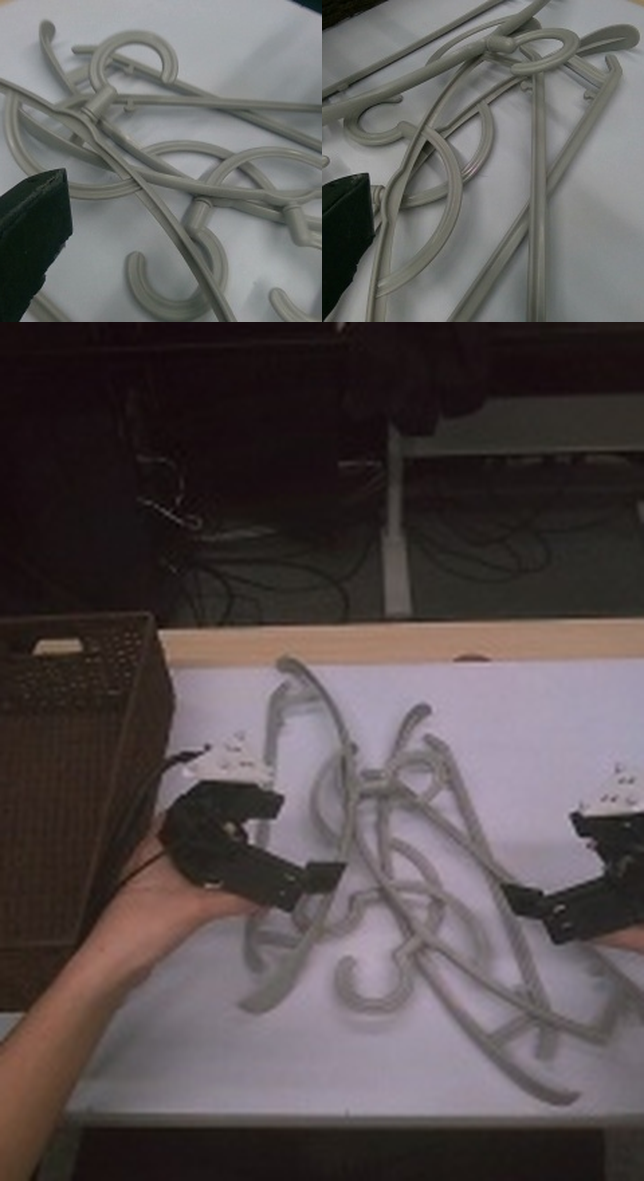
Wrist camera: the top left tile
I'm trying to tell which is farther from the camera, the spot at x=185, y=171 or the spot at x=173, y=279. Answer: the spot at x=185, y=171
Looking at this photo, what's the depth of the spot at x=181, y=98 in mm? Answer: roughly 273 mm
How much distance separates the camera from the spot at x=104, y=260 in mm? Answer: roughly 190 mm
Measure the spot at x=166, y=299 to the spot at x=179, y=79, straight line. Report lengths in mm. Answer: roughly 202 mm
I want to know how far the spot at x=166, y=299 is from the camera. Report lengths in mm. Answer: roughly 178 mm
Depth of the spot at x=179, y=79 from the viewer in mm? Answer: roughly 291 mm
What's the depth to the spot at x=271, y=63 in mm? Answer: roughly 331 mm
